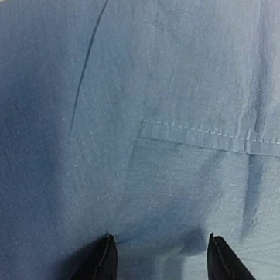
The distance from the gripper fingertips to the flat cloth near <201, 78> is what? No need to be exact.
~74 millimeters
